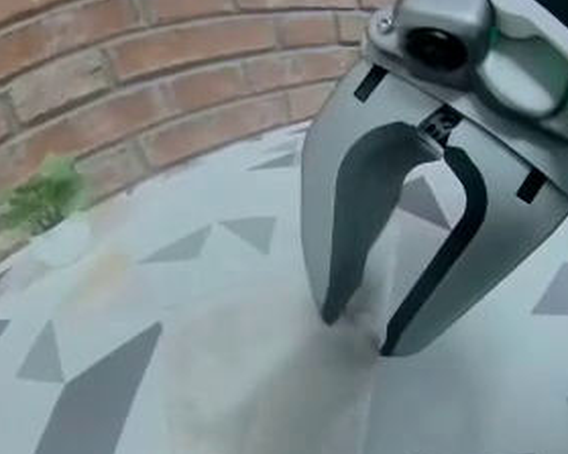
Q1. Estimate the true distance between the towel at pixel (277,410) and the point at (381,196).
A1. Around 121 millimetres.

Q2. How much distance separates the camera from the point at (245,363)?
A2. Around 158 millimetres.

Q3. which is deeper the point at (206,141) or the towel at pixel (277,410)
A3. The point at (206,141).

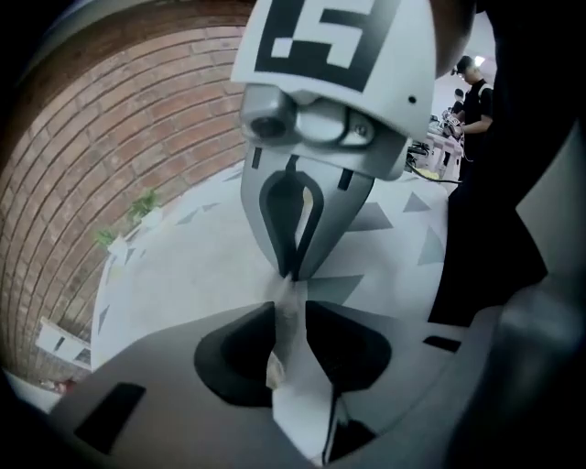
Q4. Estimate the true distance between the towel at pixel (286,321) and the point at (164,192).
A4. Around 517 millimetres.

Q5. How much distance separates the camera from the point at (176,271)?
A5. Around 172 millimetres.

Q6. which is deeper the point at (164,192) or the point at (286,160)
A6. The point at (164,192).

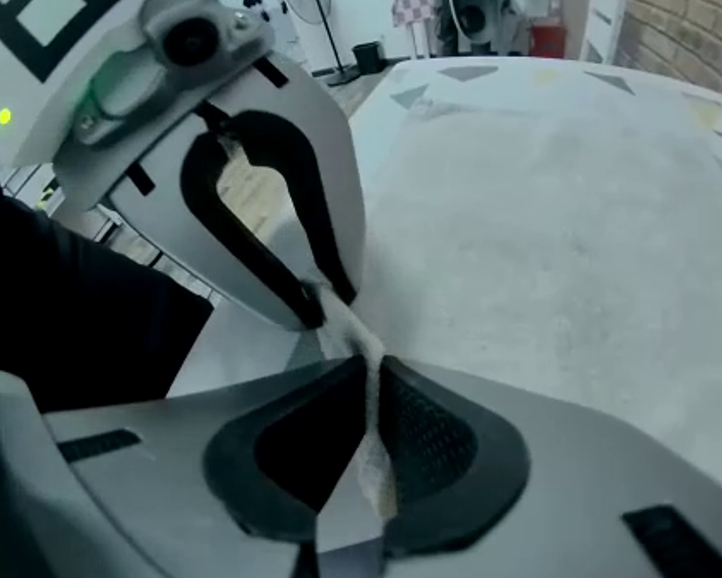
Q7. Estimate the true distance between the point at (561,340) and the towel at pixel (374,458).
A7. Around 109 millimetres.

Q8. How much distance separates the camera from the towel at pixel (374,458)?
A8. Around 130 millimetres.

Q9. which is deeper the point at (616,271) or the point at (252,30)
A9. The point at (616,271).

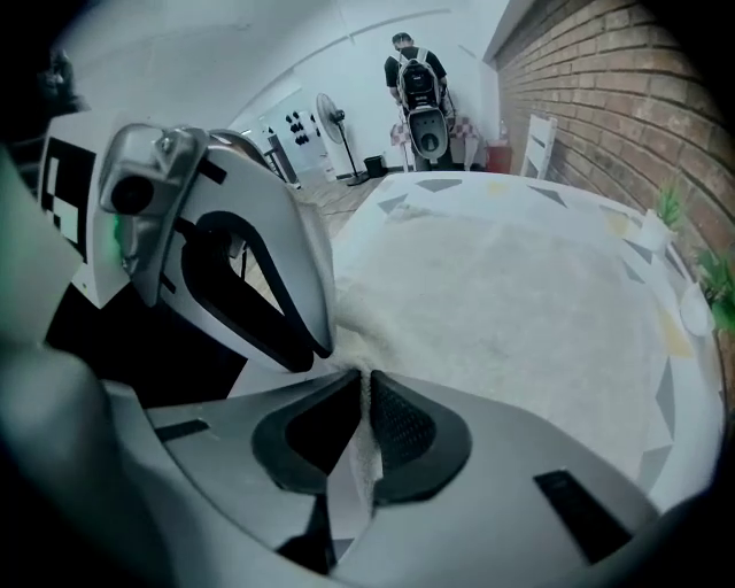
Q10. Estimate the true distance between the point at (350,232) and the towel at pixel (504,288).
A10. Around 194 millimetres.

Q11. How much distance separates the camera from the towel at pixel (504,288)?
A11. Around 123 millimetres.

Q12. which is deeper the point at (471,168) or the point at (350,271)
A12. The point at (471,168).

